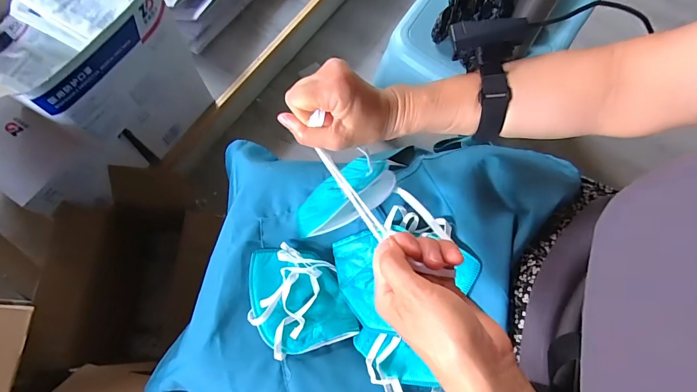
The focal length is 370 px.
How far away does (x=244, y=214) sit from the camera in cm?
45.0

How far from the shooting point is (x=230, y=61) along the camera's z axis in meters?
0.968

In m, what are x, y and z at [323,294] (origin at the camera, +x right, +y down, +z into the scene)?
(-0.029, 0.113, 0.428)

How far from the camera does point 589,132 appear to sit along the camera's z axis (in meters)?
0.352

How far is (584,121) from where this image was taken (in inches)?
13.38

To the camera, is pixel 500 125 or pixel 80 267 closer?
pixel 500 125

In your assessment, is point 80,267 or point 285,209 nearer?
point 285,209

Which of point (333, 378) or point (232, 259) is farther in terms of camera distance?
point (232, 259)

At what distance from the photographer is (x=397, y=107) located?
0.358 metres

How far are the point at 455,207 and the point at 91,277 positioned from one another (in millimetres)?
718

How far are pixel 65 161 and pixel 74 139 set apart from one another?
41 millimetres

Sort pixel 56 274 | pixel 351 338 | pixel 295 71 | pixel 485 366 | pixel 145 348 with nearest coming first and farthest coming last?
pixel 485 366 < pixel 351 338 < pixel 56 274 < pixel 145 348 < pixel 295 71

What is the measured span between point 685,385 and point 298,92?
31.1 cm

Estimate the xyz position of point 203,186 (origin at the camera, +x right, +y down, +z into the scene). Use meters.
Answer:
(-0.360, -0.025, 0.926)

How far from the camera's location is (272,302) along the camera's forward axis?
1.320 ft

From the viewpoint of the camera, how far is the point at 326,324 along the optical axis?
40.3 cm

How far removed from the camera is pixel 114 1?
0.574 m

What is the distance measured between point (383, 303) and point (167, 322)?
747 mm

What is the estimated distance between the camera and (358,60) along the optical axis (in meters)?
1.133

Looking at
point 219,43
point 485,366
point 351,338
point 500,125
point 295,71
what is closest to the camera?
point 485,366

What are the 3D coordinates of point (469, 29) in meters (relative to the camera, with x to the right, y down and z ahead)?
(0.114, -0.157, 0.351)

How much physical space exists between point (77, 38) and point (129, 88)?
0.307 feet

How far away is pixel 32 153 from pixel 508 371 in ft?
2.611
